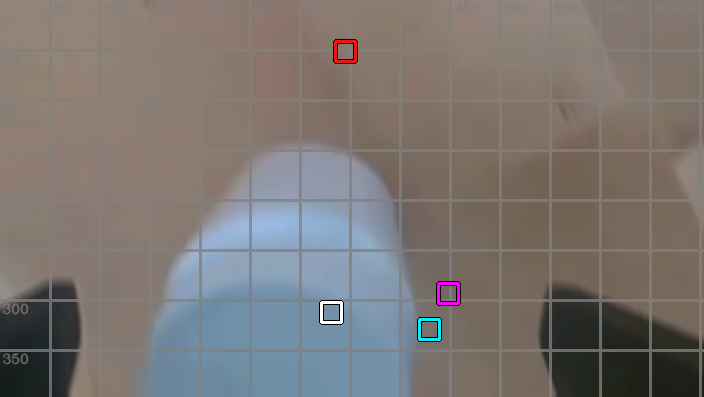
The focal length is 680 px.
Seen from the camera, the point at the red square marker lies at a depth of 142 mm.
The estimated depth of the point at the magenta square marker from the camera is 156 mm.
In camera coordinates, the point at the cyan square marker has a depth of 158 mm.
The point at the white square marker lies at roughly 84 mm from the camera.
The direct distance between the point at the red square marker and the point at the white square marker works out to 73 mm.
